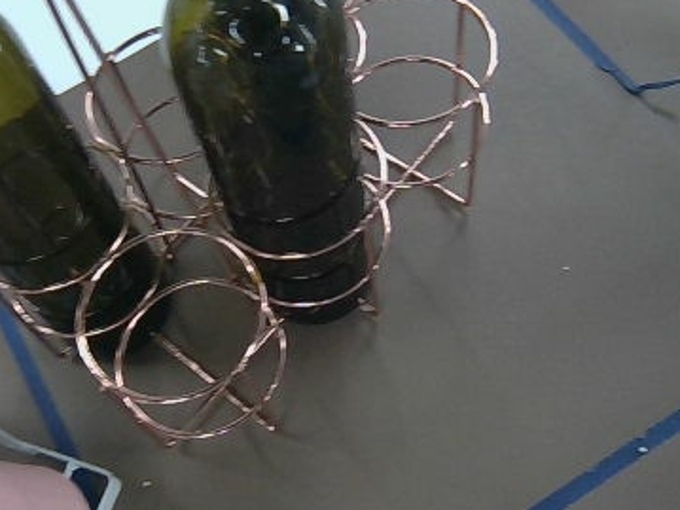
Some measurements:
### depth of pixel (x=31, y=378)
50.7 cm from the camera.

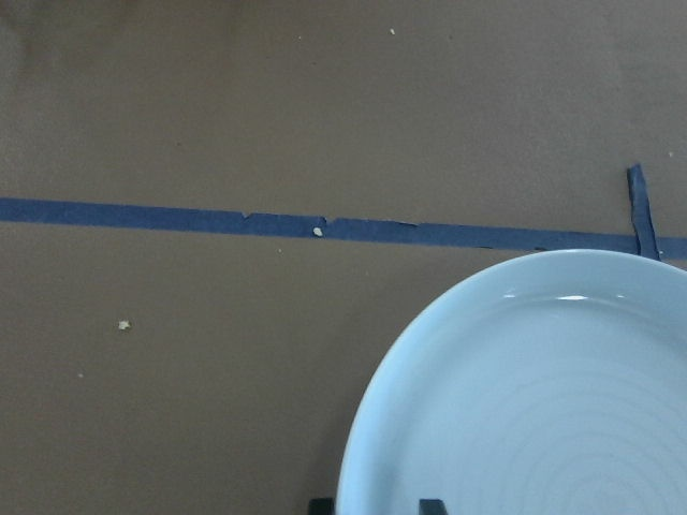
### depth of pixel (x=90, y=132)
20.3 cm from the camera.

